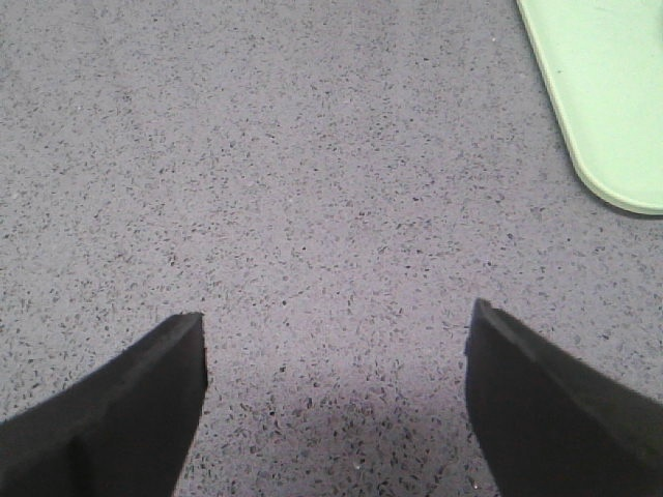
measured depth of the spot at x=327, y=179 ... 29 cm
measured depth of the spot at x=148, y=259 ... 27 cm
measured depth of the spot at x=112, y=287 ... 26 cm
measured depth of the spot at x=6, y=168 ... 31 cm
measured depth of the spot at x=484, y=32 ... 36 cm
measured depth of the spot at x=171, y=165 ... 30 cm
